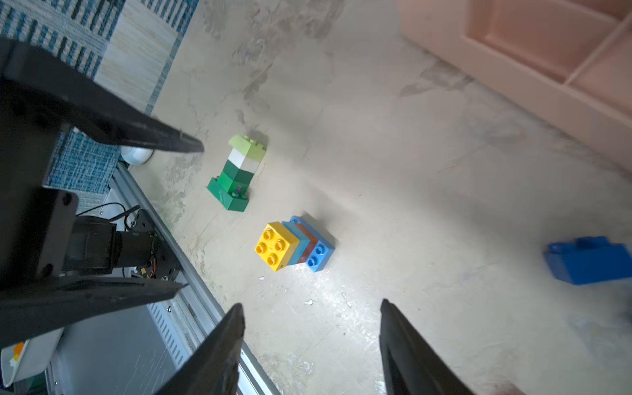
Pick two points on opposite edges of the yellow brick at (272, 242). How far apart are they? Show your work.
Actual span: about 3.6 cm
Edges: (262, 233), (290, 258)
Apparent span = sqrt((290 - 262)^2 + (258 - 233)^2) = 38 px
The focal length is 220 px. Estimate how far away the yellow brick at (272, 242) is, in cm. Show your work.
Depth = focal length * actual span / apparent span = 220 * 3.6 / 38 = 20.8 cm
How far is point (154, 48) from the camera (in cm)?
56.0
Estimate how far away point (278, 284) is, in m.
0.30
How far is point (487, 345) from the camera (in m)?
0.19
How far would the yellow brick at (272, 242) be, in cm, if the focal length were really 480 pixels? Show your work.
Depth = focal length * actual span / apparent span = 480 * 3.6 / 38 = 45.5 cm
